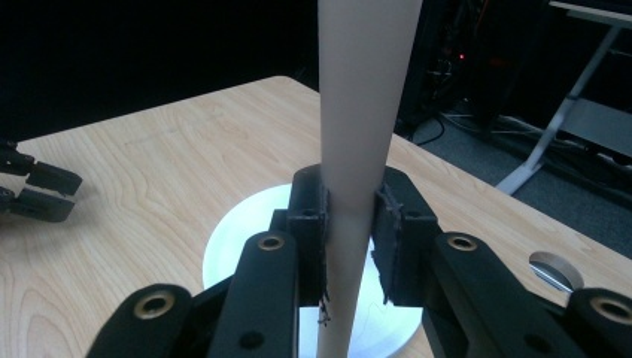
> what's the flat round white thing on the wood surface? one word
Plate
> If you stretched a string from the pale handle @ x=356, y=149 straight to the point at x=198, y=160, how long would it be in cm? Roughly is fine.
39
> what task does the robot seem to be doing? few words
Gripping a pale rod over a plate
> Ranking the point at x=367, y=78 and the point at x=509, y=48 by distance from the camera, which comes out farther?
point at x=509, y=48
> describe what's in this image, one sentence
A black gripper holds a pale cylindrical rod above a white plate on a light wood table, with part of another black gripper visible at the left.
